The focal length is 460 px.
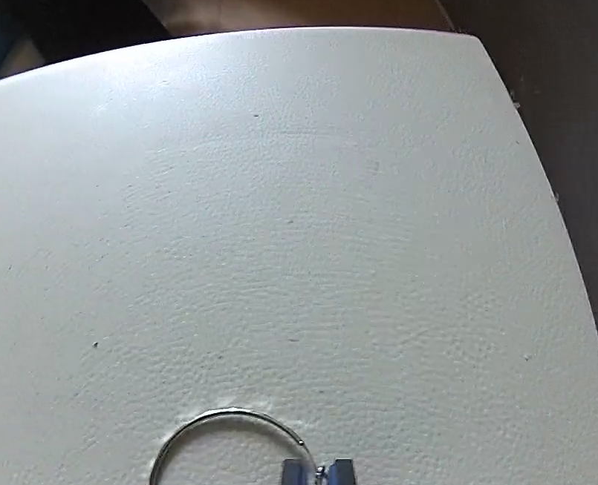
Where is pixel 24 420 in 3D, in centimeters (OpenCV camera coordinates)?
(-8.9, 5.1, 11.9)

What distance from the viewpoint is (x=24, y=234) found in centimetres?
15.6

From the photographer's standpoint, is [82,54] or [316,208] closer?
[316,208]

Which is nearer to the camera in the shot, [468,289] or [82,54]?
[468,289]

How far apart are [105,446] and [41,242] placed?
8.2cm

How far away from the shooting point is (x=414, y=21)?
1001 mm

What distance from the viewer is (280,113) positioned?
182mm

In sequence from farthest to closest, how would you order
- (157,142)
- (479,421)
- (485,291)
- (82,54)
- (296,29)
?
(82,54)
(296,29)
(157,142)
(485,291)
(479,421)

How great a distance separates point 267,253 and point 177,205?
39 millimetres

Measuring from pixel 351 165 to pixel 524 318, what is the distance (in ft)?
0.265

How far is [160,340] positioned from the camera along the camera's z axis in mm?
133

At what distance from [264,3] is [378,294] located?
3.585 feet

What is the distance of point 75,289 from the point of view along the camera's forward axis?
5.63 inches

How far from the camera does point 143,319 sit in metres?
0.137

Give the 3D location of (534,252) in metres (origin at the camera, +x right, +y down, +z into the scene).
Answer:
(0.082, 0.000, 0.147)

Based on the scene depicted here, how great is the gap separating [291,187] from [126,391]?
87mm

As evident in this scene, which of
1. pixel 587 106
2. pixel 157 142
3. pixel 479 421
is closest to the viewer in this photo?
pixel 479 421

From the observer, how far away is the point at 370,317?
0.136 m

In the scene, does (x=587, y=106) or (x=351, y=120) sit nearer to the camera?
(x=351, y=120)

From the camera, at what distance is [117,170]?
0.169 m

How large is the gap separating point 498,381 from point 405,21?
3.523 ft

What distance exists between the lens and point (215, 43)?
0.211 m

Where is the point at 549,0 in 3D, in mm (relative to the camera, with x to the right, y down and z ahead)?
(396, -436, 606)
